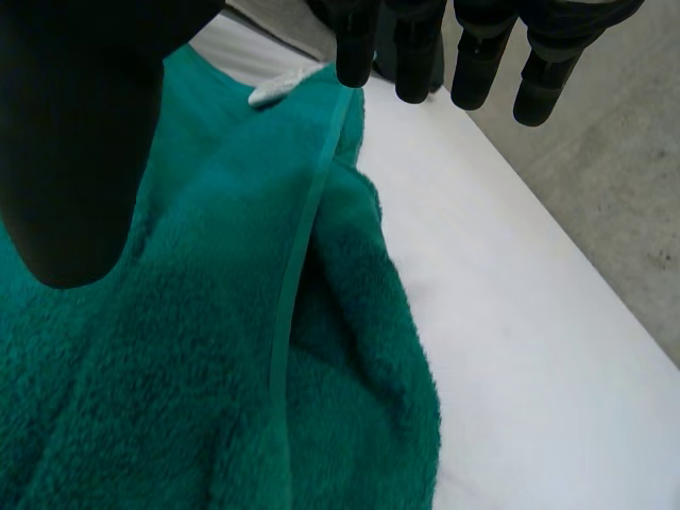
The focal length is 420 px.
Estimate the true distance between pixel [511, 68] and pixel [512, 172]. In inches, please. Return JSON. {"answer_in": 6.6}
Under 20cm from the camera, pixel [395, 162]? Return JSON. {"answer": false}
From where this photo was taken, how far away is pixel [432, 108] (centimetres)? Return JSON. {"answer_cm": 60.6}
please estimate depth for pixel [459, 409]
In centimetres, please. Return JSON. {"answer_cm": 25.8}
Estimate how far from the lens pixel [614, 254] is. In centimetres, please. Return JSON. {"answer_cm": 58.5}
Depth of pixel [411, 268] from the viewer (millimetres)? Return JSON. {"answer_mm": 321}
